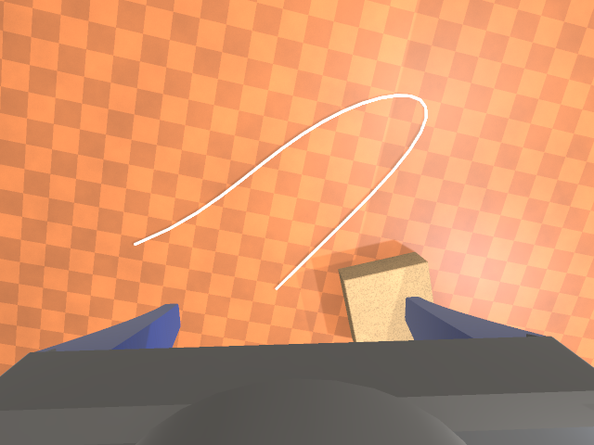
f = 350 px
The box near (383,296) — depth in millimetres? The range from the camera to the box near (383,296) is 367 mm.
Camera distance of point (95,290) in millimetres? The camera sees point (95,290) at a depth of 388 mm.
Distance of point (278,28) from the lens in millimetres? The picture puts point (278,28) at a depth of 341 mm.
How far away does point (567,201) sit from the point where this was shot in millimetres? By my estimate, point (567,201) is 393 mm from the camera.
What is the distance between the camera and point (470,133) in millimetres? Point (470,133) sits 372 mm from the camera.
